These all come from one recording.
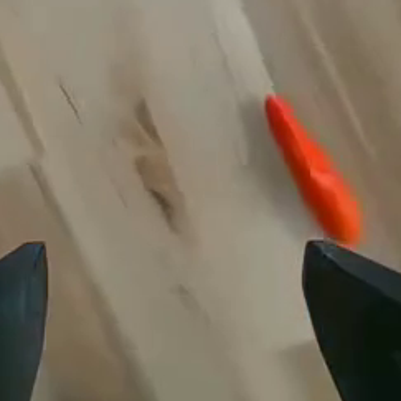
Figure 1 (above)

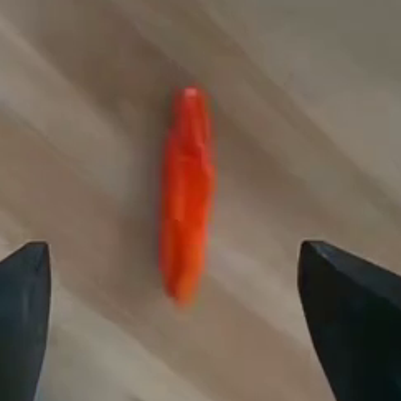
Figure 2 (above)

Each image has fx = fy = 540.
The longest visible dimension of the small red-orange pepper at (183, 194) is 5.9 cm.
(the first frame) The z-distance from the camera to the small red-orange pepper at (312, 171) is 18.2 cm.
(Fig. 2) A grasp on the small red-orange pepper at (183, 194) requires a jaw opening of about 1.3 cm.
